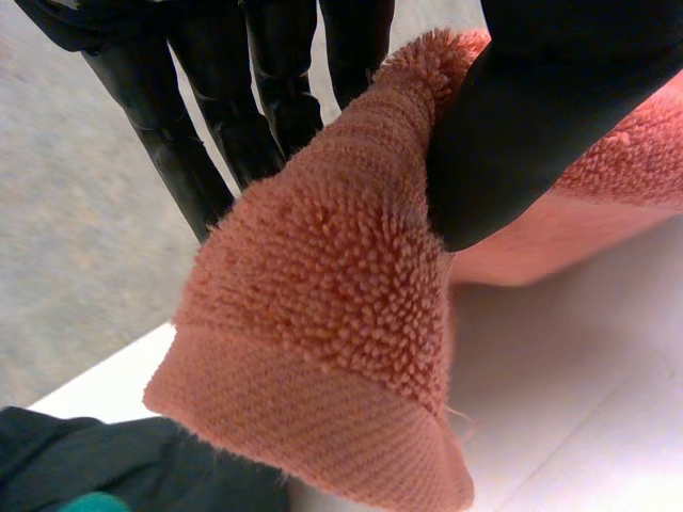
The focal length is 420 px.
1. How far off is the spot at x=21, y=43 from whoever took this picture in millimeters? Digits only.
497
2. i need the depth for the dark cloth @ x=117, y=464
I need it in millimeters. Digits only. Answer "absent" if you can't see it.
340
3. Please report the distance between the lens and the spot at x=92, y=418. I need it in millimeters. Digits only.
447
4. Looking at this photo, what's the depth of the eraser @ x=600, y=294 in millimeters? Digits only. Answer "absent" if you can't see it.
absent
